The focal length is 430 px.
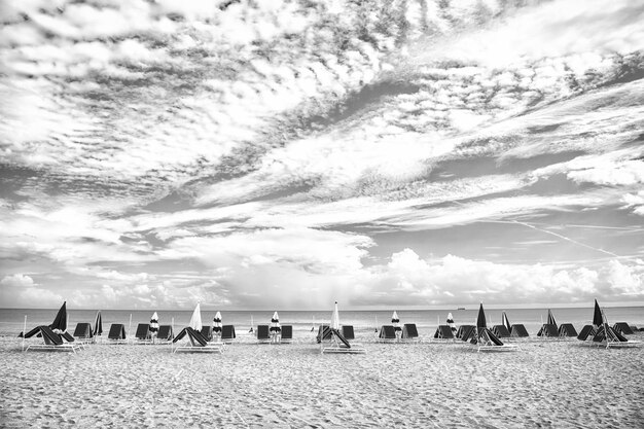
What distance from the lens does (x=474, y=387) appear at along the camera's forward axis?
30.7 feet

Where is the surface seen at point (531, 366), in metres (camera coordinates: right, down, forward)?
(6.05, 4.40, 12.29)

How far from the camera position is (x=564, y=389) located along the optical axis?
903cm

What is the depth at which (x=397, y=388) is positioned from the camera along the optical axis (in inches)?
368

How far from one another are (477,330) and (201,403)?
12767 mm

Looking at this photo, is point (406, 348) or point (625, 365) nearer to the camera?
point (625, 365)

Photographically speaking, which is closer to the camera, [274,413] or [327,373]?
[274,413]

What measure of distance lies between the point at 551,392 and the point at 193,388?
24.8 ft

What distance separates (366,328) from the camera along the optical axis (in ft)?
138

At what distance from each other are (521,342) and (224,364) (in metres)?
15.2

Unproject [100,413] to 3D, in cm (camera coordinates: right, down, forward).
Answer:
(-365, 327, 701)

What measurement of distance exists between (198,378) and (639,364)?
1232cm

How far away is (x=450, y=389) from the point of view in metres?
9.16

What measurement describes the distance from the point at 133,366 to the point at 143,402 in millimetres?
5212

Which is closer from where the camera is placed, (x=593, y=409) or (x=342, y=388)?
(x=593, y=409)

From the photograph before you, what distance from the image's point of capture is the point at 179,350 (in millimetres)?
16594

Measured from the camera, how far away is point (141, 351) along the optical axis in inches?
661

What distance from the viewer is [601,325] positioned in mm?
18594

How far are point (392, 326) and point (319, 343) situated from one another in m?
3.70

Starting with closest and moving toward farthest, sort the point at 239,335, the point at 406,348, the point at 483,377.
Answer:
1. the point at 483,377
2. the point at 406,348
3. the point at 239,335

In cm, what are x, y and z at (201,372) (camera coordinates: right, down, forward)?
(-327, 429, 1152)

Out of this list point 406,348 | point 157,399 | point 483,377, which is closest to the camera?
point 157,399

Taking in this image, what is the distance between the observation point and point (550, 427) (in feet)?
20.9
